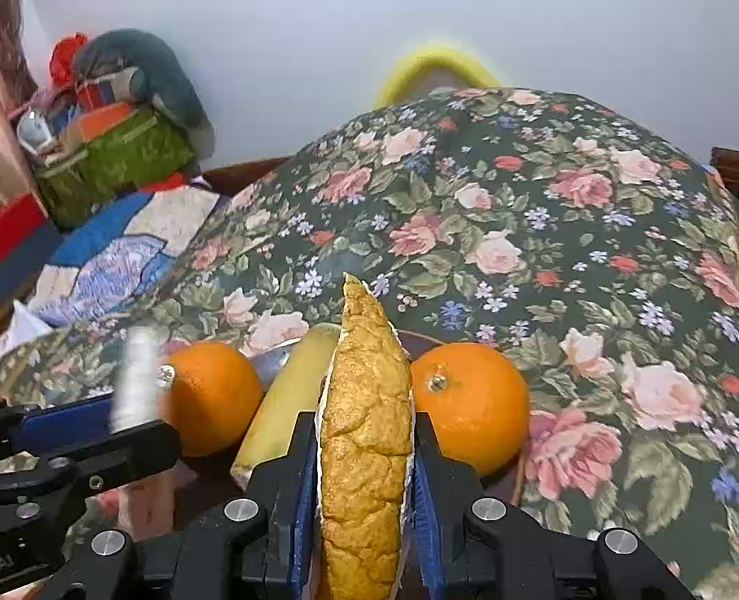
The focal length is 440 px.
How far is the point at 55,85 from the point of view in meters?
1.369

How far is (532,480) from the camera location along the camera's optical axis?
0.176 m

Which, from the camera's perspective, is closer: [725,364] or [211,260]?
[725,364]

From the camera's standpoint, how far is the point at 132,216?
2.980 feet

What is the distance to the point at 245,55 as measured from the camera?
130.2 cm

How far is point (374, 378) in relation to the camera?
10.1 centimetres

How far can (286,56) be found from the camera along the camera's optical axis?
1.277 m

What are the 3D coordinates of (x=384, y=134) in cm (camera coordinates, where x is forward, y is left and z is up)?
(49.2, -1.9, 19.5)

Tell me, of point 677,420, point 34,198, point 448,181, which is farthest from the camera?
point 34,198

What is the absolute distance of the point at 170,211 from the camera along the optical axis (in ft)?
2.926

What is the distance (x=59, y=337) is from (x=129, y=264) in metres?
0.476

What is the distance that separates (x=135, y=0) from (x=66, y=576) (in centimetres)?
185.9

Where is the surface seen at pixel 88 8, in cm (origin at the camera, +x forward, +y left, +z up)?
(123.9, 115.2, 124.4)

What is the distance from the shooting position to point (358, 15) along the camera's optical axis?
1129mm

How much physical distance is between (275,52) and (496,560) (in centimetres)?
152.6

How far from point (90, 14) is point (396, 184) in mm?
1822

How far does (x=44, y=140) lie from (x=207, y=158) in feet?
2.357

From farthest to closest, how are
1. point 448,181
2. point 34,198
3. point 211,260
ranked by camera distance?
1. point 34,198
2. point 211,260
3. point 448,181

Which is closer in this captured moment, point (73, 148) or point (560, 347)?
point (560, 347)

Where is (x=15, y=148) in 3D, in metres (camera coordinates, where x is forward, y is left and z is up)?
(1.246, 1.400, 0.632)

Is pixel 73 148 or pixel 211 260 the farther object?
pixel 73 148

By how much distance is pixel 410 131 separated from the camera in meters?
0.470

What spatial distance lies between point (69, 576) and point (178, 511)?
0.165 meters
